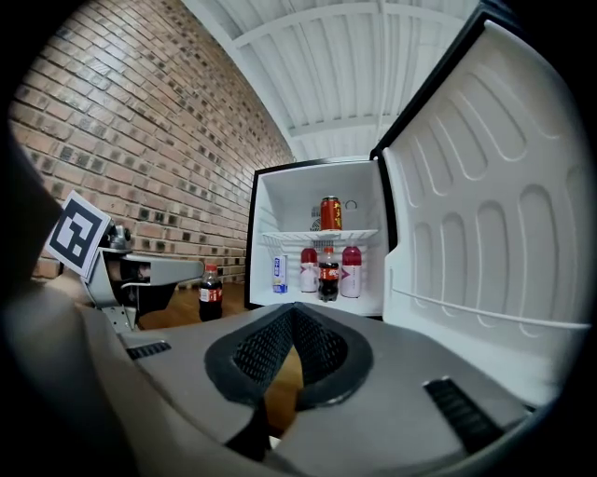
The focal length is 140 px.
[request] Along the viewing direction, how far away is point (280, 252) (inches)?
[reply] 22.3
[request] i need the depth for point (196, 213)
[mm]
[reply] 612
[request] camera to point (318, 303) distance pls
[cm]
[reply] 38.6
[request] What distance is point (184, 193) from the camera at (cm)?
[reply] 54.1
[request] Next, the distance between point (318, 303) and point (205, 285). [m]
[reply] 0.309
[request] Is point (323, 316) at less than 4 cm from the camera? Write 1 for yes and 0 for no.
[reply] 0
